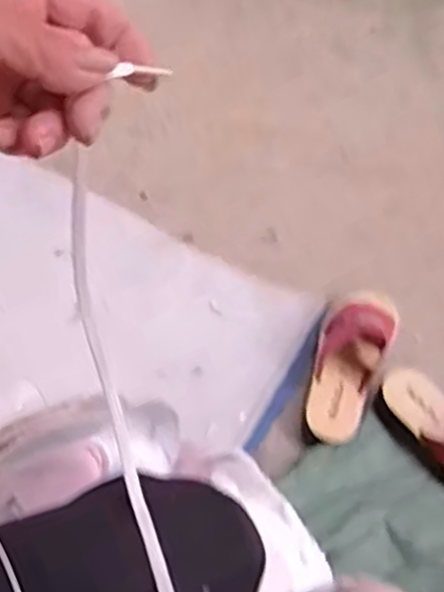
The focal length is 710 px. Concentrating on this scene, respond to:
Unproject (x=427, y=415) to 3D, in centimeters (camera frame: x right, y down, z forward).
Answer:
(23.9, 14.5, 87.4)

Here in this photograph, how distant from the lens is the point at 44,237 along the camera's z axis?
1.004 meters

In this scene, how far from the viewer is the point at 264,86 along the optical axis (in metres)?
1.173

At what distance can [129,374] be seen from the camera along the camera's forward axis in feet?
2.942

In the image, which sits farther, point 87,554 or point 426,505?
point 426,505

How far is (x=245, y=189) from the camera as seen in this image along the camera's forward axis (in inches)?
42.52

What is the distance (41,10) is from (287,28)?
1018 mm

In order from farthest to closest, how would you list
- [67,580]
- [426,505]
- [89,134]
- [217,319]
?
[217,319], [426,505], [67,580], [89,134]

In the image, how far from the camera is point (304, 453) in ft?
2.798

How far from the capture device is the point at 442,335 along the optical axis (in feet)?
3.404

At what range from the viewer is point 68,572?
41.3 centimetres

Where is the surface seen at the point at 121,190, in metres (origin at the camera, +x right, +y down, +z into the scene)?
(-0.147, -0.148, 1.048)

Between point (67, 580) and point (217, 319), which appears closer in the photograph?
point (67, 580)

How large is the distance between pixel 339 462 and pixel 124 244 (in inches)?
16.32

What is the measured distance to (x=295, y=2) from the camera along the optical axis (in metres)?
1.290

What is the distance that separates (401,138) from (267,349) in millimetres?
424

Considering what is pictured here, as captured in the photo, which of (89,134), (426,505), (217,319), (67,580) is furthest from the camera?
(217,319)

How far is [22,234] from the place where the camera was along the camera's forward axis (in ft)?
3.292

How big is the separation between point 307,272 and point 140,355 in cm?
27.2

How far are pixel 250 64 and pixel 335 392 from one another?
567mm

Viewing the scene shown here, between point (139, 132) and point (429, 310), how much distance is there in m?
0.486

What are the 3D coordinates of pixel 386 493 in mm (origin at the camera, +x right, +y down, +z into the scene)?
(191, 235, 848)

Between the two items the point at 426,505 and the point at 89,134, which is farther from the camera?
the point at 426,505
